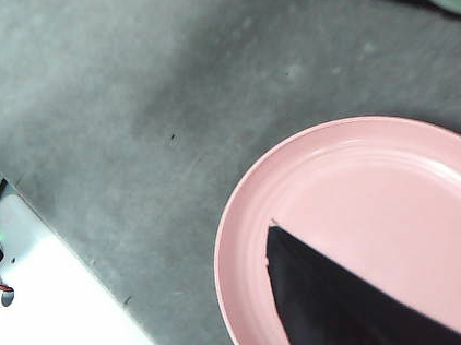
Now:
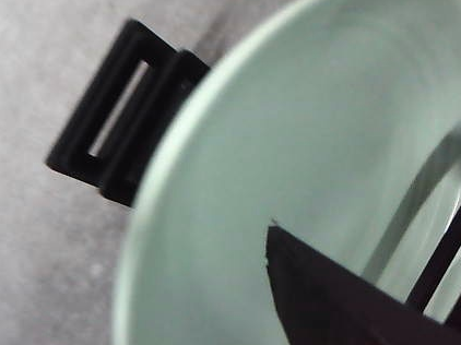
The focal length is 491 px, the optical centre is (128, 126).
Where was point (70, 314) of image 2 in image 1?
[222, 56]
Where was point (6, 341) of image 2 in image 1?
[161, 86]
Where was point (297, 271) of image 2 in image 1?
on the gripper
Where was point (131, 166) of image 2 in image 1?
out of view
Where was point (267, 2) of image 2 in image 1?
out of view
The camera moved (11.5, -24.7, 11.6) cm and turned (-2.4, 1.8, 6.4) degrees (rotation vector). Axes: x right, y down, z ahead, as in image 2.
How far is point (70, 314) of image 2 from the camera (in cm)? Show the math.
Match in image 1: (222, 56)
Lens distortion: small
Without the rotation = (222, 56) rotated by (2.4, -1.8, -6.4) degrees = (197, 26)
Disparity in y = 26 − 314 = -288 px
Pixels from centre = 26 − 126 = -100 px
Depth = (focal length × move down − pixels from centre × move ahead) / disparity = (491 × (-24.7) − (-100) × 11.6) / (-288) = (-12127.7 − (-1160)) / (-288) = -10967.7 / (-288) = 38.1 cm
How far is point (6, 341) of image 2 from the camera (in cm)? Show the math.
Match in image 1: (161, 86)
Lens distortion: small
Without the rotation = (161, 86) rotated by (2.4, -1.8, -6.4) degrees = (140, 63)
Disparity in y = 63 − 341 = -278 px
Pixels from centre = 63 − 126 = -63 px
Depth = (focal length × move down − pixels from centre × move ahead) / disparity = (491 × (-24.7) − (-63) × 11.6) / (-278) = (-12127.7 − (-730.8)) / (-278) = -11396.9 / (-278) = 41.0 cm
